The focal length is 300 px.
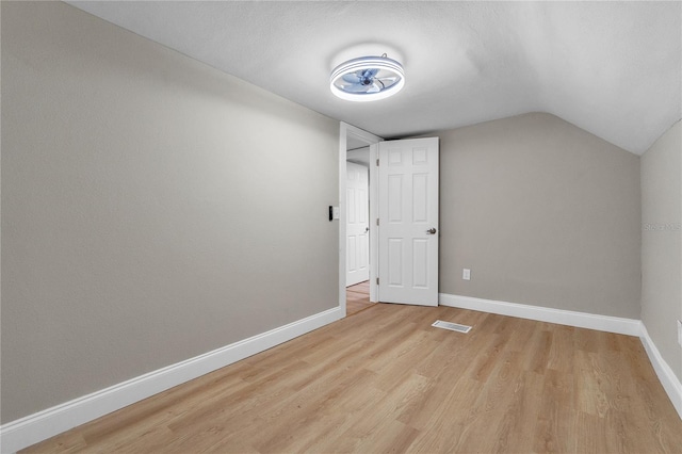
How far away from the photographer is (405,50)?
6.64 ft

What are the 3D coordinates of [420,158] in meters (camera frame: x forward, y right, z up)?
(3.93, 1.03, 0.89)

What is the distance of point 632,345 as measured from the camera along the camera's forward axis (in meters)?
2.62

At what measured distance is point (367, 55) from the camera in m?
2.02

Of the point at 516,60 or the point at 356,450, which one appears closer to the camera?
the point at 356,450

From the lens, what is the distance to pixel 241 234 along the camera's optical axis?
247 cm

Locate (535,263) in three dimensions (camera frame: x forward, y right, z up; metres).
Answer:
(3.35, 2.15, -0.41)

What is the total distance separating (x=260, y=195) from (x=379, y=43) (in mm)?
1466

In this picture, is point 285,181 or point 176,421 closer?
point 176,421

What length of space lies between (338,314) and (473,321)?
1.47 m

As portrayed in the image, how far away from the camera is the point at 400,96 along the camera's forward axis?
2.79m

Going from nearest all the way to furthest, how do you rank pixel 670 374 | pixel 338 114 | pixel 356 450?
pixel 356 450 → pixel 670 374 → pixel 338 114

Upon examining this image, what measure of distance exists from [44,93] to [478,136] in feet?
12.7

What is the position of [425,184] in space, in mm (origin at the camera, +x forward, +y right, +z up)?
(3906, 1090, 542)

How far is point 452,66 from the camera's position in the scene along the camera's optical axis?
7.35 feet

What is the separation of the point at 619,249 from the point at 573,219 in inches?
18.3

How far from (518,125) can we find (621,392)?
2686 mm

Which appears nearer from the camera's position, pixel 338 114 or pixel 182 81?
pixel 182 81

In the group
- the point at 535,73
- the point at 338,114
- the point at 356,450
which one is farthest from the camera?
the point at 338,114

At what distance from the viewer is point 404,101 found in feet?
9.58

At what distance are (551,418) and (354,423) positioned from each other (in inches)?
42.4

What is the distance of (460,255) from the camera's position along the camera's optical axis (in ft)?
12.6

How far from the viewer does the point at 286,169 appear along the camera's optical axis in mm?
2832
